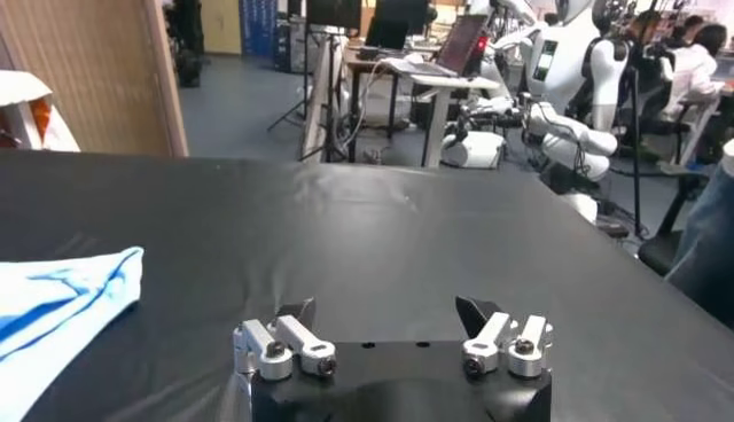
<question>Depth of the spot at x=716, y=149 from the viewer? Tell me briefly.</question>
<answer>The spot at x=716, y=149 sits 272.1 centimetres from the camera.</answer>
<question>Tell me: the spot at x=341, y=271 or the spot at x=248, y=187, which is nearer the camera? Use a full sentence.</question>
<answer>Of the spot at x=341, y=271 and the spot at x=248, y=187, nearest the camera position is the spot at x=341, y=271.</answer>
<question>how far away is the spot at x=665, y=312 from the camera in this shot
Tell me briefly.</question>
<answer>The scene depth at the spot at x=665, y=312 is 35.9 centimetres.</answer>
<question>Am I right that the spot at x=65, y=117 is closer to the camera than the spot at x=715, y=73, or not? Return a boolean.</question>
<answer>true</answer>
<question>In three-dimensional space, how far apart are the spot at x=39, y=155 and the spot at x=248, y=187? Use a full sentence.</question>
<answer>The actual distance between the spot at x=39, y=155 and the spot at x=248, y=187 is close to 32.3 centimetres.</answer>
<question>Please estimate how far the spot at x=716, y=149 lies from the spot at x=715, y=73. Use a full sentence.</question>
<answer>The direct distance between the spot at x=716, y=149 and the spot at x=715, y=73 works out to 59.9 centimetres.</answer>
